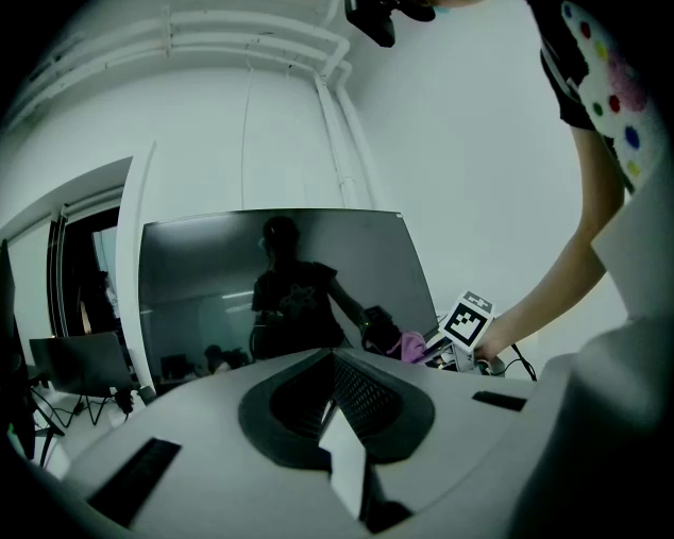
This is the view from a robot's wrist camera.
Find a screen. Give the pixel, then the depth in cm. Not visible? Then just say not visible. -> 274,283, 25.6 cm
